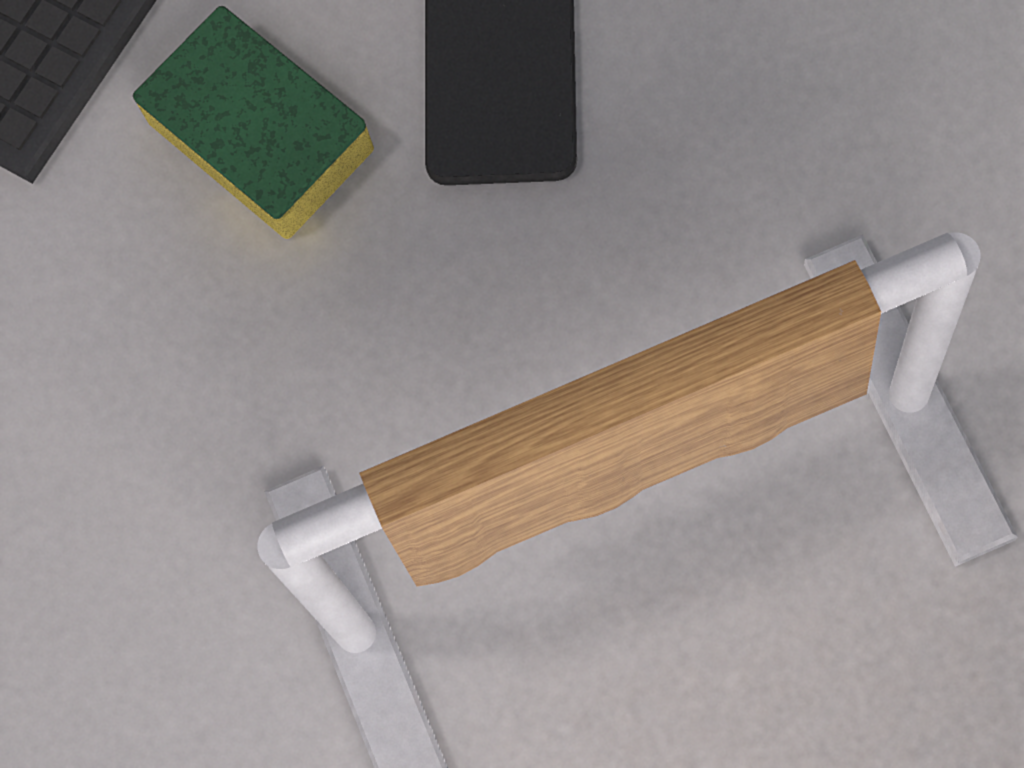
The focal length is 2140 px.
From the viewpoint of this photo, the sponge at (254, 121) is 102.7cm away.
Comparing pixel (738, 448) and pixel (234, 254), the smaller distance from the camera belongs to pixel (738, 448).
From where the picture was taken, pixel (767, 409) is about 84.5cm away.
